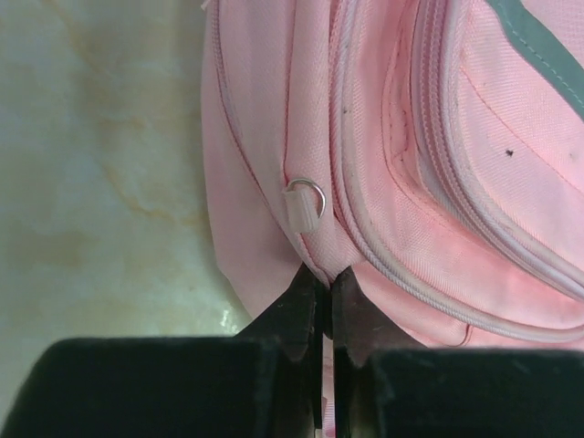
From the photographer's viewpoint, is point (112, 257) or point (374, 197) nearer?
point (374, 197)

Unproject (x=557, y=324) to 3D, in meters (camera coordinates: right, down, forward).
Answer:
(0.125, 0.050, 0.174)

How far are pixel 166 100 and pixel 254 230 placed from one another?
70 mm

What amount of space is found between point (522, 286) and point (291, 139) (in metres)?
0.118

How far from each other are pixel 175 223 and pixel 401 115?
108mm

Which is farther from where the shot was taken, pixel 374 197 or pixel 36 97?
pixel 36 97

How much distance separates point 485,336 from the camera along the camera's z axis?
6.39 inches

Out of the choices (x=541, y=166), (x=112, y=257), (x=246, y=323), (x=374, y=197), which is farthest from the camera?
(x=246, y=323)

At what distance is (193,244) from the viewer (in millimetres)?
184

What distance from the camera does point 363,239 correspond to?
122 mm

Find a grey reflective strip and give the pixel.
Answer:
(573, 100)

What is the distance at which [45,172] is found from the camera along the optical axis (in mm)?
154

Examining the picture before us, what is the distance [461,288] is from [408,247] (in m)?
0.032

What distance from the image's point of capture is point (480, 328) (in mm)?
156

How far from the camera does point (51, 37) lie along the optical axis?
0.497ft

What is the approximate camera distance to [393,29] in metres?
0.124

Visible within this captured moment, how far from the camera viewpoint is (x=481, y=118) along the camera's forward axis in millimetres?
133

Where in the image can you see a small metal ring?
(307,192)

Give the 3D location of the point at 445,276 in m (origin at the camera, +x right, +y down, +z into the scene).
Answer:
(0.056, 0.021, 0.140)
